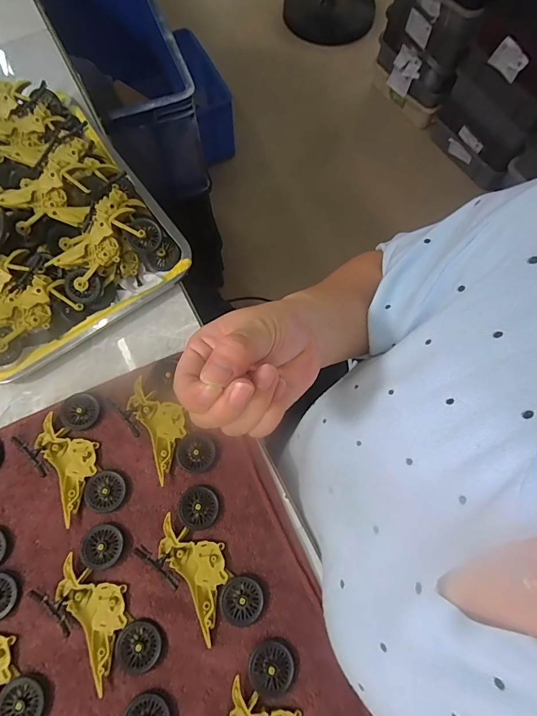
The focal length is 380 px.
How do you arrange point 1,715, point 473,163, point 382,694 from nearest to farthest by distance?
1. point 382,694
2. point 1,715
3. point 473,163

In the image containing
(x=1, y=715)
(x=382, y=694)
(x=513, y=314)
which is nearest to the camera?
(x=513, y=314)

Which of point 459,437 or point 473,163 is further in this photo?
point 473,163

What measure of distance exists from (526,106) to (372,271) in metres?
1.28

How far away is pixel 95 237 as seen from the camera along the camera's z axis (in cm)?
39.9

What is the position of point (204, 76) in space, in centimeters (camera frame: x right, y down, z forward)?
(-24.8, -109.3, 147.6)

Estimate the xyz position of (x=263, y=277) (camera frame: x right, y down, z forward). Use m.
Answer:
(-0.017, -0.279, 1.329)

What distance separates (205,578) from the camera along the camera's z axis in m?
0.34

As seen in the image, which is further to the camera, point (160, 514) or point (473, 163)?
point (473, 163)

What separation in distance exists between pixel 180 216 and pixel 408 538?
1.15 m

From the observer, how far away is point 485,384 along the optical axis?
8.29 inches

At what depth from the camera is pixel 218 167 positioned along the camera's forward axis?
155.4cm

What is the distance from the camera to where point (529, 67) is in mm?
1105

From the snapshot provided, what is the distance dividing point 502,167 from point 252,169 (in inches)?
37.14

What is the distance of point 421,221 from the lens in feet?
5.11

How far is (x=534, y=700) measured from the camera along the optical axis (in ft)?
0.56

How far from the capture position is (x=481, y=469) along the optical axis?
20.2 centimetres

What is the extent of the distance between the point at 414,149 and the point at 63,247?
5.209 feet

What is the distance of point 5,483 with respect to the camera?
1.206 feet

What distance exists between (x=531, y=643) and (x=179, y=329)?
375 mm

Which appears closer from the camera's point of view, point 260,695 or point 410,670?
point 410,670

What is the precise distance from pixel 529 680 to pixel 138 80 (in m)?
1.25

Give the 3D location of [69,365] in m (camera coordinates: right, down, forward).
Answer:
(-0.218, 0.008, 0.418)
